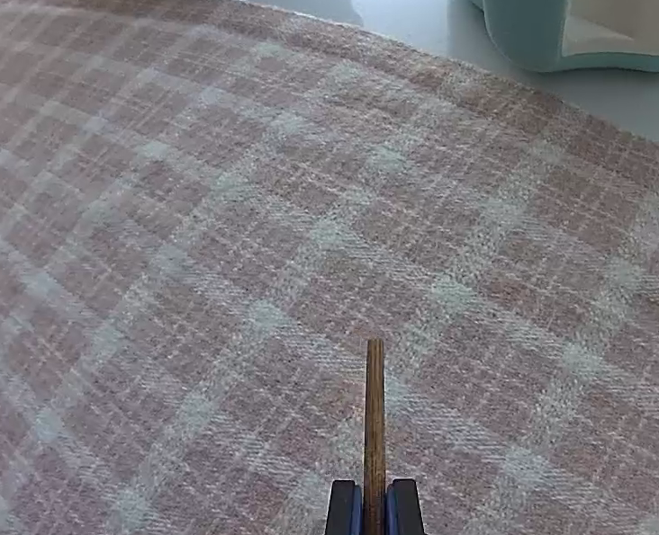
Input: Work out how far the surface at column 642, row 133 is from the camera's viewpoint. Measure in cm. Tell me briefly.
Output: Maybe 20.8 centimeters.
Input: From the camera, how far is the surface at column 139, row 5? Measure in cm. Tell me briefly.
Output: 31.7 centimeters or so.
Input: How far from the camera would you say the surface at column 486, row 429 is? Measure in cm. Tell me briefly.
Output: 15.7 centimeters, roughly.
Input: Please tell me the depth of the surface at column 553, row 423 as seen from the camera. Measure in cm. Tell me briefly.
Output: 15.3 centimeters.
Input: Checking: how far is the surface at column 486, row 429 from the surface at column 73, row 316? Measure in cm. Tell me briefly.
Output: Roughly 15.9 centimeters.
